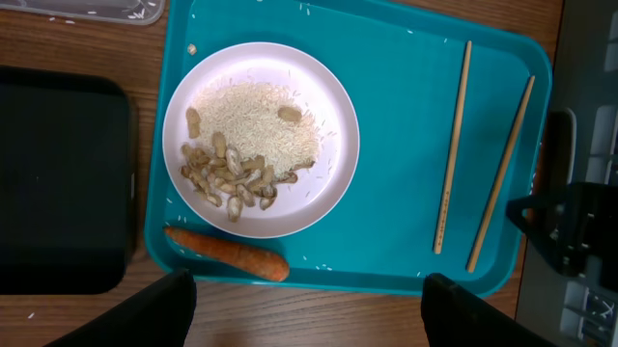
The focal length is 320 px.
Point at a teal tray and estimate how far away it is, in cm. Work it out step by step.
Location: (387, 44)
Opposite edges: (154, 130), (535, 159)
Size in pixels = √((535 - 154)² + (159 - 130)²) = 382 px
Physical size ≈ 41.2 cm
Distance from the camera = focal length · physical size / size in pixels = 320 · 41.2 / 382 = 34.5 cm
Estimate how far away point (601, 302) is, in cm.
31.2
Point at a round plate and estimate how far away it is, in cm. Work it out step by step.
Location: (258, 62)
Opposite edges: (162, 140), (358, 140)
Size in pixels = 358 - 162 = 196 px
Physical size ≈ 18.7 cm
Distance from the camera = focal length · physical size / size in pixels = 320 · 18.7 / 196 = 30.5 cm
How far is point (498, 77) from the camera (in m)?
0.358
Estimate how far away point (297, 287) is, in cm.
32.6
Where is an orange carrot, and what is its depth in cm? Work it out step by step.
Location: (256, 260)
Opposite edges: (164, 230), (289, 272)
Size in pixels = √((289 - 164)² + (272 - 230)²) = 132 px
Physical size ≈ 12.7 cm
Distance from the camera = focal length · physical size / size in pixels = 320 · 12.7 / 132 = 30.8 cm
